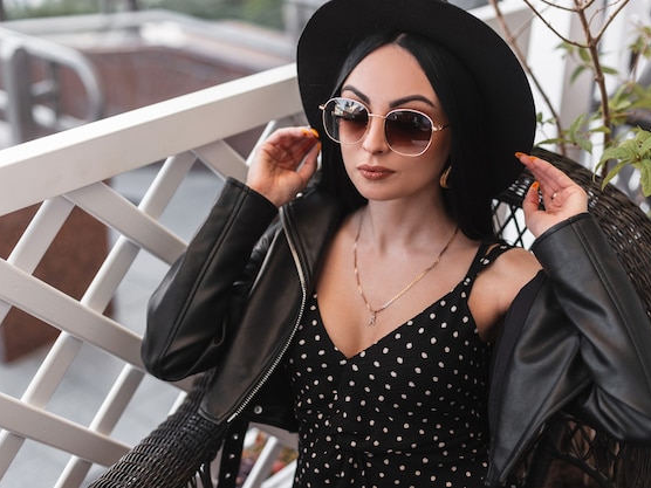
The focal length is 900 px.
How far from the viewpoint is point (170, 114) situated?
4.61ft

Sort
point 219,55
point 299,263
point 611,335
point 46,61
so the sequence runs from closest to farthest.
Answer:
point 611,335 → point 299,263 → point 46,61 → point 219,55

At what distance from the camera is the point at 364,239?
1.43 metres

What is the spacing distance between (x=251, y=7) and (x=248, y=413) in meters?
4.48

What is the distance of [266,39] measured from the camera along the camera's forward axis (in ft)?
17.9

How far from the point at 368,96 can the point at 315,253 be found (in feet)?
0.96

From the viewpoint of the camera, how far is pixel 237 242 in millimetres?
1383

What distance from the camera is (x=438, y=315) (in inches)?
52.1

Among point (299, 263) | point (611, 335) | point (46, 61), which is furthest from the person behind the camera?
point (46, 61)

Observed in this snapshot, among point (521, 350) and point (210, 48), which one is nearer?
point (521, 350)

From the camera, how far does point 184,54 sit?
5.07 m

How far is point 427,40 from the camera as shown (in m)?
1.23

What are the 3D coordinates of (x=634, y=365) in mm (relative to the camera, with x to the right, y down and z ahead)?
(396, 156, 1158)

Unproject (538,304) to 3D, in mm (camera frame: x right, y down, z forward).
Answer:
(293, 84, 1246)

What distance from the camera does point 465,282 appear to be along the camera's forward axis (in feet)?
4.35

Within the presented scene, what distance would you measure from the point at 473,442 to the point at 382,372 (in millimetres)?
195

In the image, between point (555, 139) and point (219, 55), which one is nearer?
point (555, 139)

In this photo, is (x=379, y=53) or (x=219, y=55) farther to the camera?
(x=219, y=55)

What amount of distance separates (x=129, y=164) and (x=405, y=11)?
0.48 meters

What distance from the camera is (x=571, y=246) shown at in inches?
47.5

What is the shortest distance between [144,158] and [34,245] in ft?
0.69

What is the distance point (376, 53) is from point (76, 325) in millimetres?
628

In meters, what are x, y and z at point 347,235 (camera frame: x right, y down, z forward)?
(0.03, -0.01, 1.45)
